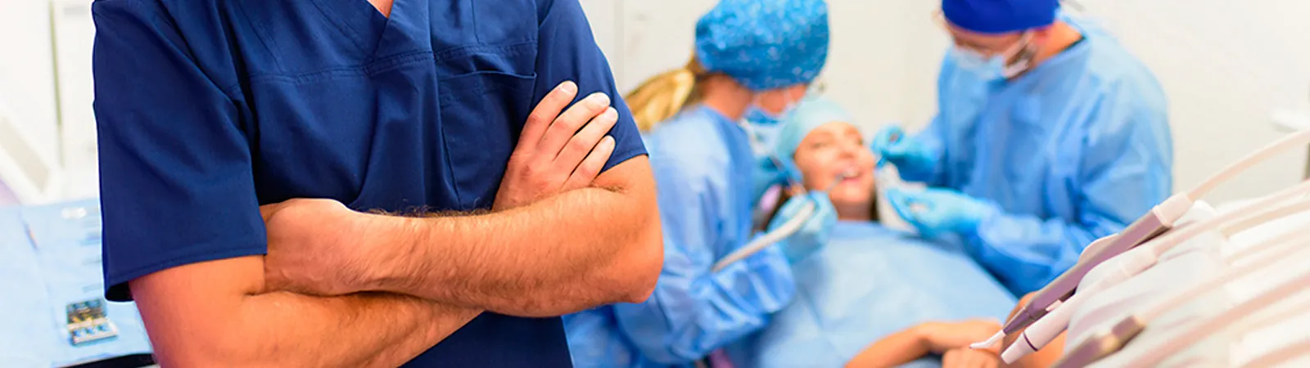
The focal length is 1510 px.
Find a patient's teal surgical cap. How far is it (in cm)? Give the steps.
Location: (803, 127)
Endpoints: (779, 160), (828, 100)
Size in pixels = sqrt((828 - 779)^2 + (160 - 100)^2) = 77 px
Real size ≈ 13.5 cm
Depth = focal length * real size / size in pixels = 1510 * 13.5 / 77 = 264.7 cm
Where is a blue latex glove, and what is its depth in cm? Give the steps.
Location: (940, 210)
Endpoints: (887, 199), (997, 211)
Size in pixels = sqrt((997 - 887)^2 + (211 - 199)^2) = 111 px
Real size ≈ 17.7 cm
Depth = focal length * real size / size in pixels = 1510 * 17.7 / 111 = 240.8 cm
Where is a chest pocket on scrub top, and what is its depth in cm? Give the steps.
Location: (485, 118)
Endpoints: (465, 208), (499, 49)
Size in pixels = sqrt((499 - 465)^2 + (208 - 49)^2) = 163 px
Real size ≈ 15.9 cm
Depth = focal length * real size / size in pixels = 1510 * 15.9 / 163 = 147.3 cm
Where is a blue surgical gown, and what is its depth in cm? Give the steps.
Location: (1052, 156)
Endpoints: (963, 237), (1159, 88)
Size in pixels = sqrt((1159 - 963)^2 + (237 - 88)^2) = 246 px
Real size ≈ 38.7 cm
Depth = focal length * real size / size in pixels = 1510 * 38.7 / 246 = 237.5 cm
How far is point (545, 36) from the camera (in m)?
1.487
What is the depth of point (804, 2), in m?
2.263
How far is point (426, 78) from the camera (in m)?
1.431
